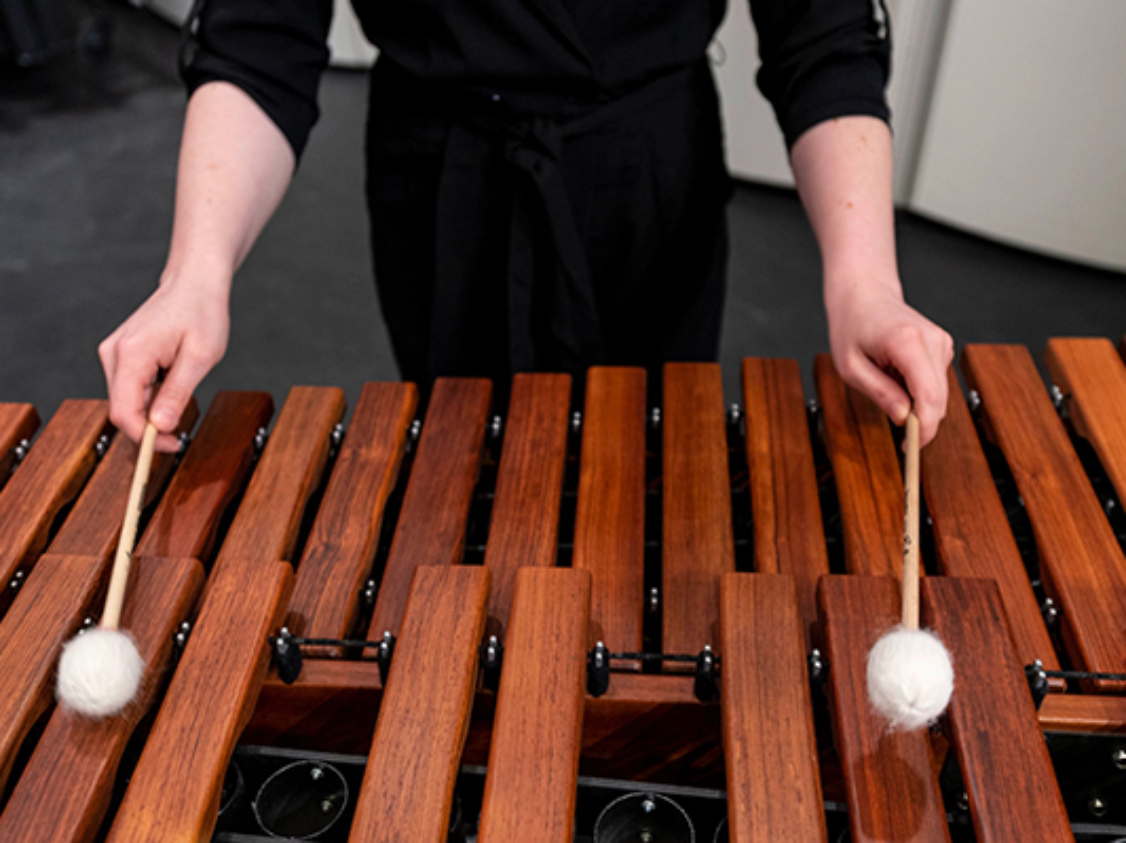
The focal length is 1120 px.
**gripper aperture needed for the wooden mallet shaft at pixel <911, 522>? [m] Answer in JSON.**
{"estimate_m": 0.008}

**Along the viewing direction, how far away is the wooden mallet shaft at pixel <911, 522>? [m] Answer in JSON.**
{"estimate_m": 0.707}

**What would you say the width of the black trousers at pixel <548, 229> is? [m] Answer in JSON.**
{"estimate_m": 0.331}

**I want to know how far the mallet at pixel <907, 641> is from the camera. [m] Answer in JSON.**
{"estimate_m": 0.616}

